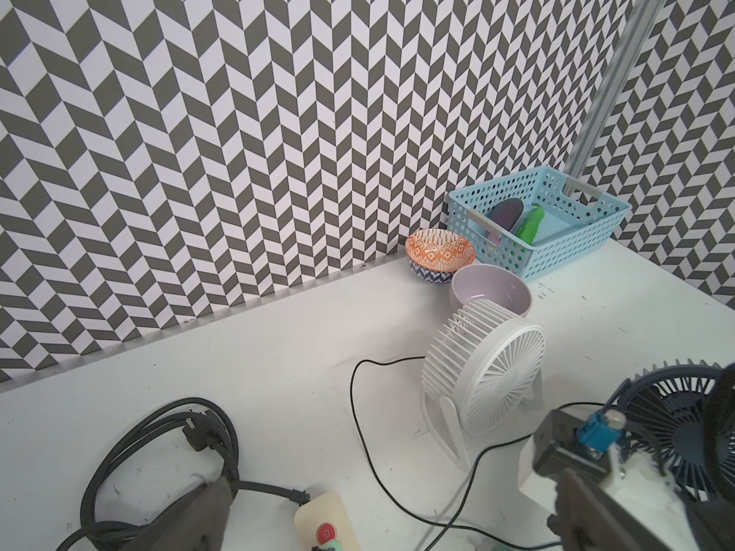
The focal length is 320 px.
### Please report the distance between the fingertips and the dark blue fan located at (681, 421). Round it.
About 38 centimetres.

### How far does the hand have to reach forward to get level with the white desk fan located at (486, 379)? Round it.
The white desk fan located at (486, 379): 18 centimetres.

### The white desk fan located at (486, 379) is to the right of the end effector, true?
yes

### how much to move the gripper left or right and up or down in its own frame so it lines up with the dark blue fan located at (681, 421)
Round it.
The in-plane displacement from the gripper axis to the dark blue fan located at (681, 421) amounts to 31 centimetres to the right and 14 centimetres down.

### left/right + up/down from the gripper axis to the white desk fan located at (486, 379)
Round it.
The gripper should go 12 centimetres to the right and 11 centimetres down.

